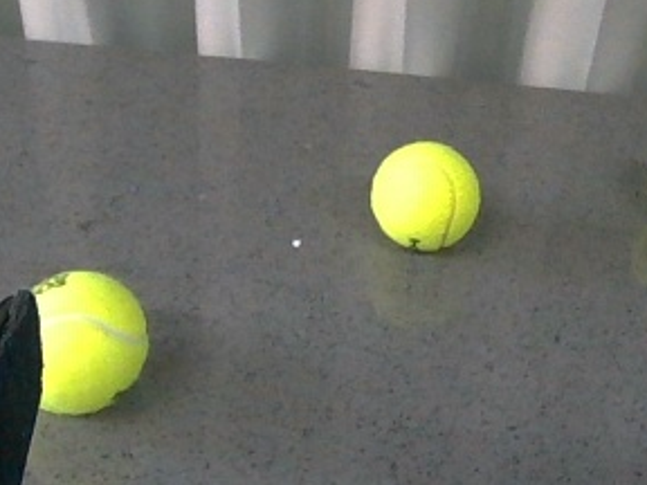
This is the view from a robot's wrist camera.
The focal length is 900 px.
[INFO] the ball at <425, 185> real width: 65 mm
